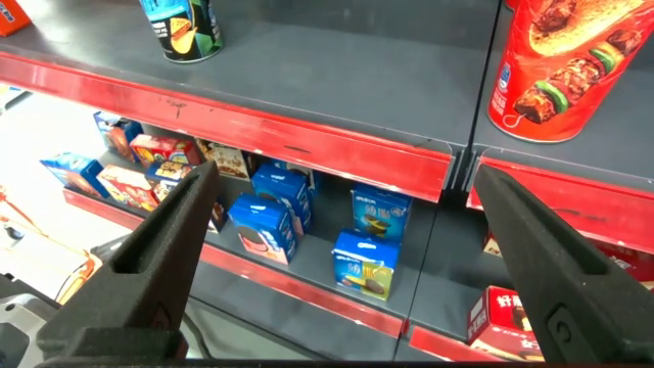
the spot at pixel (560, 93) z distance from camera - 24.7 cm
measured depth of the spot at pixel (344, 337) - 72.8 cm
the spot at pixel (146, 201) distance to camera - 66.5 cm
